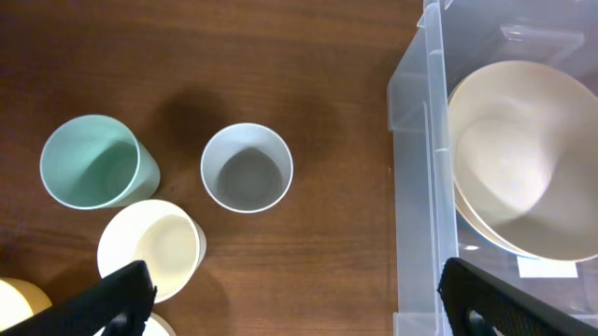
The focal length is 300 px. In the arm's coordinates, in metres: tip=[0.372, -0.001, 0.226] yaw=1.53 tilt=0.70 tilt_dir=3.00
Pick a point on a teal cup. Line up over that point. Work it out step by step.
Teal cup: at (98, 167)
Where the gripper would land: (277, 252)
Error right in the picture ≈ -0.185 m
Error up in the picture ≈ 0.082 m
Picture right, in the arm's axes = (cos(yaw), sin(yaw)) = (cos(1.53), sin(1.53)) = (0.041, 0.999)
Picture up, in the arm's axes = (-sin(yaw), cos(yaw)) = (-0.999, 0.041)
Move = error right * picture right + error up * picture up = -0.185 * (0.041, 0.999) + 0.082 * (-0.999, 0.041) = (-0.090, -0.181) m
Goal = tip + move = (0.372, -0.001) + (-0.090, -0.181) = (0.282, -0.182) m
Distance to move = sqrt((-0.090)^2 + (-0.181)^2) = 0.202 m
Lined up to begin with (within 0.02 m)? 0.202 >= 0.02, so no
